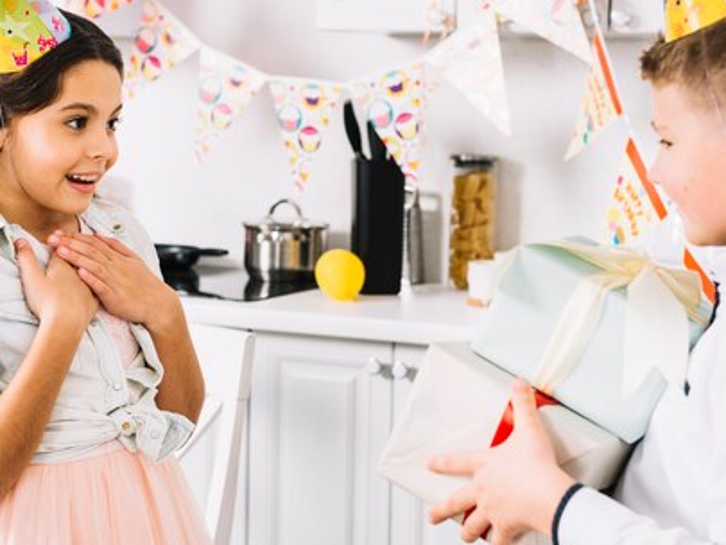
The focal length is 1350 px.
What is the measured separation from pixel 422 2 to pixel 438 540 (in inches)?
39.2

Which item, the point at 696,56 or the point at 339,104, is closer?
the point at 696,56

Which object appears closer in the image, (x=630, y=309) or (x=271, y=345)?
(x=630, y=309)

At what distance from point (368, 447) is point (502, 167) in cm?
72

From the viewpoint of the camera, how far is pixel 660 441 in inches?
47.5

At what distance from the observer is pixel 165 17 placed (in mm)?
2771

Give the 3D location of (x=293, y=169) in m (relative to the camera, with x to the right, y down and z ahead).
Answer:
(-0.13, -0.20, 2.58)

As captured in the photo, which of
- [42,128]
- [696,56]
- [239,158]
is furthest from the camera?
[239,158]

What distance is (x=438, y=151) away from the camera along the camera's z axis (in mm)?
2888

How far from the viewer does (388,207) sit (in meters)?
2.72

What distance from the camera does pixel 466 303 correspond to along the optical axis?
8.56 ft

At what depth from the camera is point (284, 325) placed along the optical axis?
8.11ft

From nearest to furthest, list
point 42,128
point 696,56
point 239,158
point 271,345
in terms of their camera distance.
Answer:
point 696,56 → point 42,128 → point 271,345 → point 239,158

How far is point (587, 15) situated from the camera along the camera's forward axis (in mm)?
2447

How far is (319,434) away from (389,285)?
379mm

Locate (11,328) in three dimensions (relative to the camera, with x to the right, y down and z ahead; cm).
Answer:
(-38, 6, 146)

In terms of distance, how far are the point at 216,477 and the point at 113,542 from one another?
21.5 inches

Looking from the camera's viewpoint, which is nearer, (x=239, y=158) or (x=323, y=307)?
(x=323, y=307)

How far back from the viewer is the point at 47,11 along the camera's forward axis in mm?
1456

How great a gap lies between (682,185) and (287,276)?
1.69 m

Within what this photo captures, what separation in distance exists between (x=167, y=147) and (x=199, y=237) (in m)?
0.22

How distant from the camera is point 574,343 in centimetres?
124

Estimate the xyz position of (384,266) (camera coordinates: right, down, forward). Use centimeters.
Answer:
(4, -1, 271)
